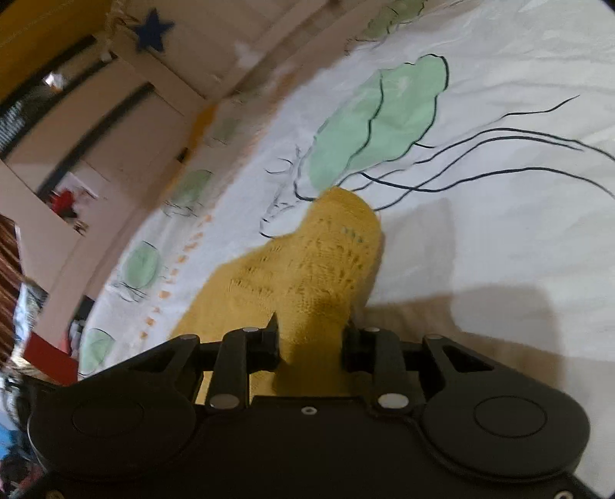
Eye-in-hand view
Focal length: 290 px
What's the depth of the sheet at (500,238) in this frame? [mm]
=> 110mm.
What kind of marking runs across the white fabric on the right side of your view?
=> Thin, dark, wavy lines run across the white fabric there.
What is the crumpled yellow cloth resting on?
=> It is resting on the white fabric with green shapes printed on it.
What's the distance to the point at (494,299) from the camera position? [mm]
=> 99mm.
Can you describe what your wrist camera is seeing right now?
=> Your black gripper is at the bottom of the view, with a bunched-up mustard-yellow cloth right by its fingers. The cloth is on a white fabric printed with green rounded shapes and dark lines. Behind it, the tilted background shows pale panels, a dark blue star and some blurry clutter on the left.
